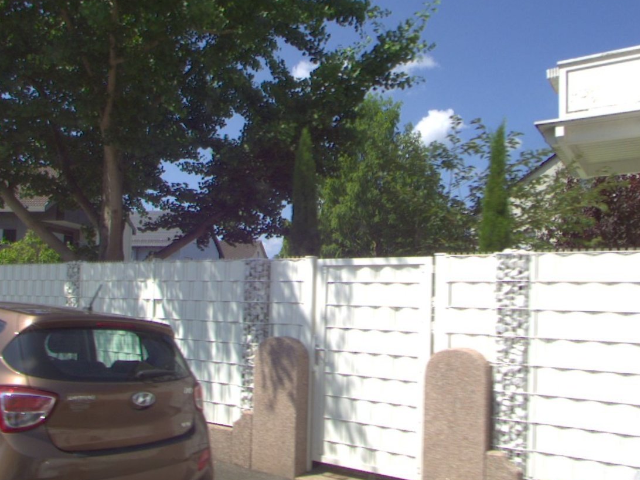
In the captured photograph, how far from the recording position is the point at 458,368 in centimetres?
434

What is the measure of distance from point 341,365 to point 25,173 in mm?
6321

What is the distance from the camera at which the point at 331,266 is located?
5.32 meters

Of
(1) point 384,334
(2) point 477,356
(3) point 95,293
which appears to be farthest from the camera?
(3) point 95,293

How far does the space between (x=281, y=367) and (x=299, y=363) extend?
0.67 feet

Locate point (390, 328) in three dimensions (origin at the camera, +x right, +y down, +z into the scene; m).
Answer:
(0.62, 0.74, 4.97)

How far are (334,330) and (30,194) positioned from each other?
686cm

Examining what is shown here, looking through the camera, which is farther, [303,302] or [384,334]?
[303,302]

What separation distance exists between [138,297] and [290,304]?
2075mm

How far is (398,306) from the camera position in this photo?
195 inches

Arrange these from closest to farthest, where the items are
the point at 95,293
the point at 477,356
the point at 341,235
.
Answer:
1. the point at 477,356
2. the point at 95,293
3. the point at 341,235

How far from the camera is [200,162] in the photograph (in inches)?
513

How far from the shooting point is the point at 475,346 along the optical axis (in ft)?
14.9

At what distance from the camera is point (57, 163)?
10.1 meters

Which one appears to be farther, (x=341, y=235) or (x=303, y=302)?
(x=341, y=235)

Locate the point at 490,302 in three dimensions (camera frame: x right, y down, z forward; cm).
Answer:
(135, 47, 453)

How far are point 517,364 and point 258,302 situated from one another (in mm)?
2493

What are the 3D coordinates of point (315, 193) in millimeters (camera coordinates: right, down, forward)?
(-43, -448, 5809)

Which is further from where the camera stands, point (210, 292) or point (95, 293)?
point (95, 293)

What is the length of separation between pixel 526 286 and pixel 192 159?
393 inches

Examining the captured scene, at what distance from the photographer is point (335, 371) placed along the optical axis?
205 inches

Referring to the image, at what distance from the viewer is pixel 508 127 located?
4975 mm

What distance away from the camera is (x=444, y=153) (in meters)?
6.48
